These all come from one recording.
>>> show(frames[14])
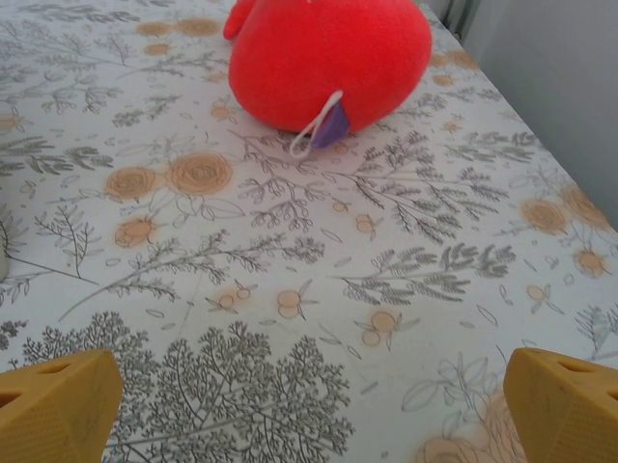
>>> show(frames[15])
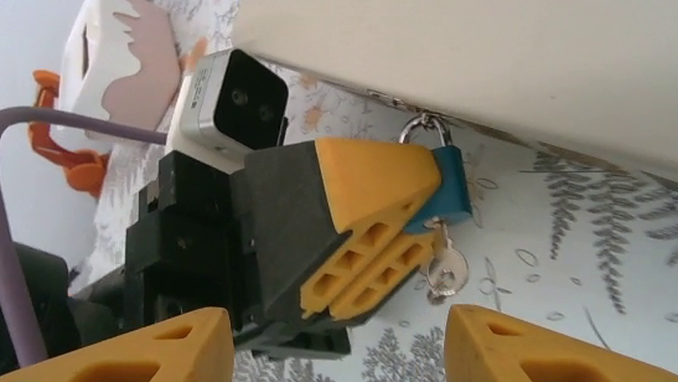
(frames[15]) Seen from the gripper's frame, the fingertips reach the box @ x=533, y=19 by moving 0.047m to the right, 0.049m up and 0.050m forward.
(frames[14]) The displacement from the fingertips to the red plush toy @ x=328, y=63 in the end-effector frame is 0.009m to the right, 0.063m up and 0.154m forward.
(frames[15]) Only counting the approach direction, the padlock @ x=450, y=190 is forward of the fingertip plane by 0.069m.
